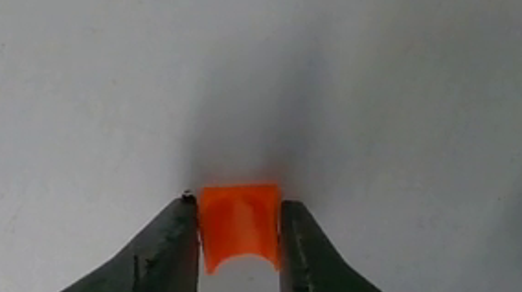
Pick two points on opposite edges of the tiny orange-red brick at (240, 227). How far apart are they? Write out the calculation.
Actual span ~ 1.5 cm
Opposite edges: (238, 183), (242, 255)
Span in pixels = sqrt((242 - 238)**2 + (255 - 183)**2) = 72 px
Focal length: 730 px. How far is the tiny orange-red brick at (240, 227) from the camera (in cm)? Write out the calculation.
Distance = focal length * actual span / span in pixels = 730 * 1.5 / 72 = 15.2 cm
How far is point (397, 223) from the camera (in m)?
0.153
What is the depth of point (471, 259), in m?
0.157
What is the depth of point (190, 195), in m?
0.150
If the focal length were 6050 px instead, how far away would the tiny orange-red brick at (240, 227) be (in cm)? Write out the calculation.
Distance = focal length * actual span / span in pixels = 6050 * 1.5 / 72 = 126.0 cm
